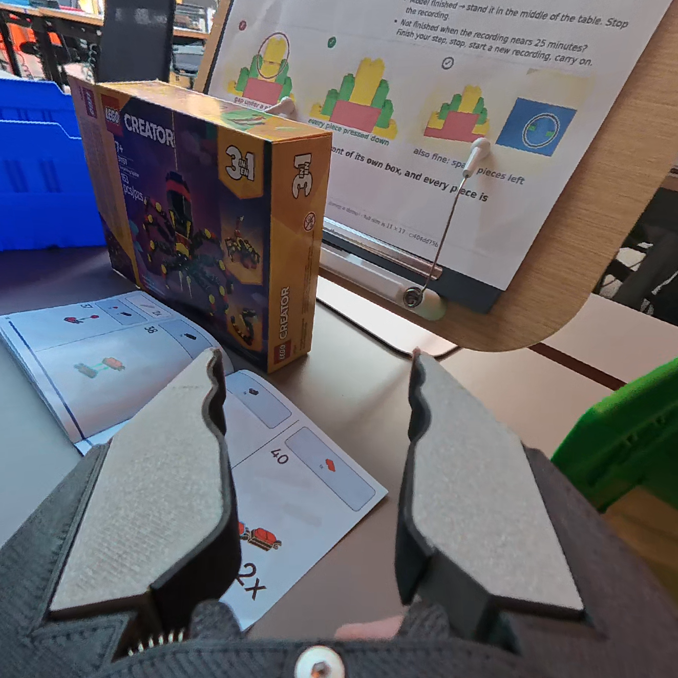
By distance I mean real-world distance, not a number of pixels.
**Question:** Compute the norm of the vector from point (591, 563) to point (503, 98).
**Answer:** Just about 9.9 inches.

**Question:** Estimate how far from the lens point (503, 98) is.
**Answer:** Around 9.8 inches.

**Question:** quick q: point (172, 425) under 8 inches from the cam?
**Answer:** yes

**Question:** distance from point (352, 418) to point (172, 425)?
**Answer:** They're about 6.7 inches apart.

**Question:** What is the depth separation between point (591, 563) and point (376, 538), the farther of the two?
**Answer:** Close to 4.8 inches.

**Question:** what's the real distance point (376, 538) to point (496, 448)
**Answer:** They're about 4.8 inches apart.

